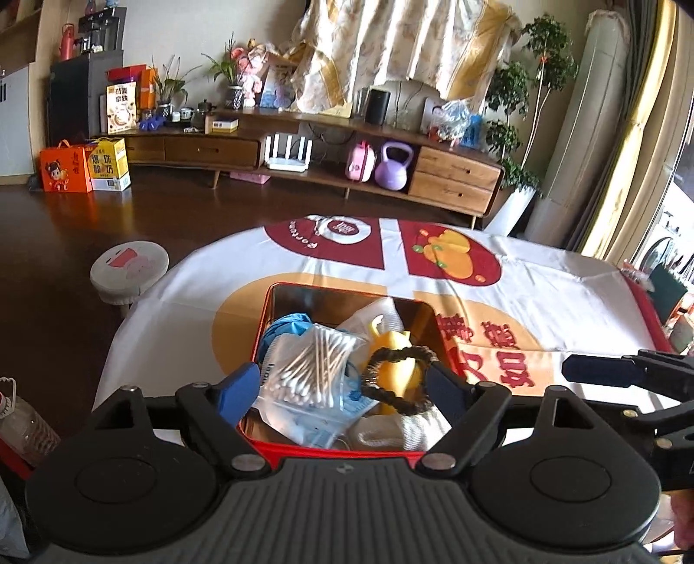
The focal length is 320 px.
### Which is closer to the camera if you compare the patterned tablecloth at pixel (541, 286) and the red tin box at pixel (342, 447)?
red tin box

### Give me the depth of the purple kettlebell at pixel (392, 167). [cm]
168.4

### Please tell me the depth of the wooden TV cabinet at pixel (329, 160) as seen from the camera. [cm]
192.1

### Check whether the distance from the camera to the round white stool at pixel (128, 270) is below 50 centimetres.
No

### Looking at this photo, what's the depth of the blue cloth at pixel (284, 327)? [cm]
31.7

